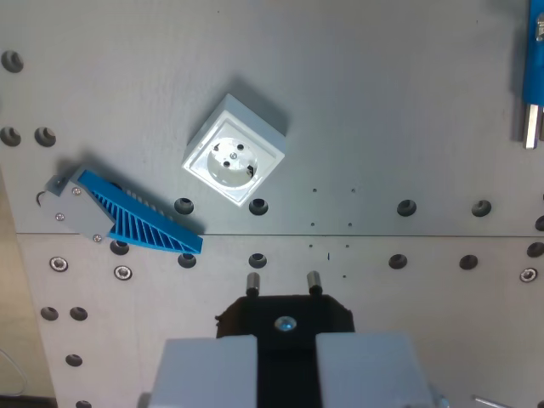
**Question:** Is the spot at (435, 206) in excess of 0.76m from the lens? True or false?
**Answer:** False

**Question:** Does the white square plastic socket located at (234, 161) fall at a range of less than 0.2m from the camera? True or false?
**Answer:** False

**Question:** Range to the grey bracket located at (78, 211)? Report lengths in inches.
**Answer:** 17.3in or so.

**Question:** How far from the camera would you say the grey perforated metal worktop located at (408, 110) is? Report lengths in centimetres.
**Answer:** The depth is 44.4cm.

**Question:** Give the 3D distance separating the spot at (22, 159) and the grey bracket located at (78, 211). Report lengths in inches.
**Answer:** Approximately 3.0in.

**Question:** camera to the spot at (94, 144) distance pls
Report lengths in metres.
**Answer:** The spot at (94, 144) sits about 0.454m away.

